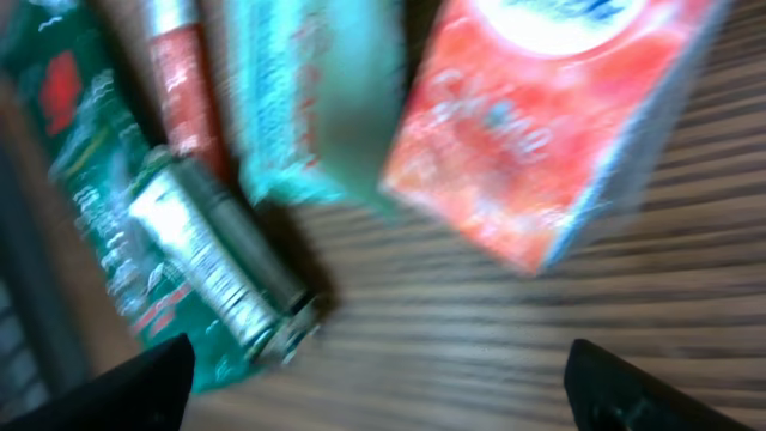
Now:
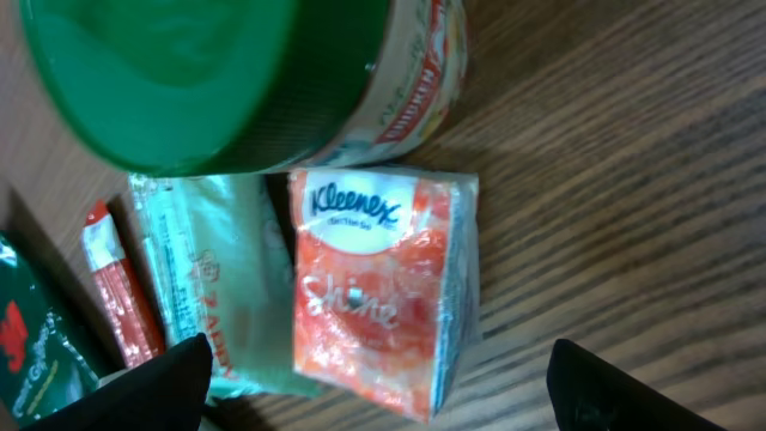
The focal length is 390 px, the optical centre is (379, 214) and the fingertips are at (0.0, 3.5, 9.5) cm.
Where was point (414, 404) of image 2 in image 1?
[526, 253]
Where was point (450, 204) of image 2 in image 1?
[707, 6]
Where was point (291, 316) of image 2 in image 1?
[399, 120]
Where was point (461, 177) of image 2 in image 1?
out of view
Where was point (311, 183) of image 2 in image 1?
out of view
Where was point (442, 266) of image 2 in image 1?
[649, 91]
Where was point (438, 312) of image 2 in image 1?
[608, 154]
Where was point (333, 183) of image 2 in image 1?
out of view
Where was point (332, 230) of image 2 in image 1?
[506, 13]
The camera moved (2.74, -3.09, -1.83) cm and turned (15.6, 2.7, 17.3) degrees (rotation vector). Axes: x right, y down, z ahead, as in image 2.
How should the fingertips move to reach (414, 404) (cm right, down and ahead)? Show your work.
In image 1: (526, 253)
Lens distortion: small
Without the rotation = (526, 253) rotated by (-15.6, -2.7, -17.3) degrees = (534, 317)
Disparity in x = 534 - 414 = 120 px
Pixels from centre = 534 - 379 = 155 px
Depth = (focal length · move right - pixels from centre · move ahead) / disparity = (390 · 2.74 - 155 · (-1.83)) / 120 = (1068.6 - (-283.65)) / 120 = 1352.25 / 120 = 11.3 cm
Right of the camera = (x - centre x) · depth / focal length = (414 - 379) · 11.3 / 390 = 1.0 cm
Down from the camera = (y - centre y) · depth / focal length = (404 - 214) · 11.3 / 390 = 5.5 cm
Offset = (right, down, depth) - fingertips = (1.0, 5.5, 11.3) - (0.0, 3.5, 9.5) = (1.0, 2.0, 1.8) cm
Is that point where the fingertips would close? no
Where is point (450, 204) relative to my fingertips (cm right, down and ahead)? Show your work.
In image 1: (707, 6)
Lens distortion: small
Without the rotation = (707, 6) rotated by (-15.6, -2.7, -17.3) degrees = (591, 61)
Disparity in y = 61 - 204 = -143 px
Pixels from centre = 61 - 214 = -153 px
Depth = (focal length · move down - pixels from centre · move ahead) / disparity = (390 · (-3.09) - (-153) · (-1.83)) / (-143) = (-1205.1 - 279.99) / (-143) = -1485.09 / (-143) = 10.4 cm
Right of the camera = (x - centre x) · depth / focal length = (450 - 379) · 10.4 / 390 = 1.9 cm
Down from the camera = (y - centre y) · depth / focal length = (204 - 214) · 10.4 / 390 = -0.3 cm
Offset = (right, down, depth) - fingertips = (1.9, -0.3, 10.4) - (0.0, 3.5, 9.5) = (1.9, -3.8, 0.9) cm
Is that point where the fingertips would close? no
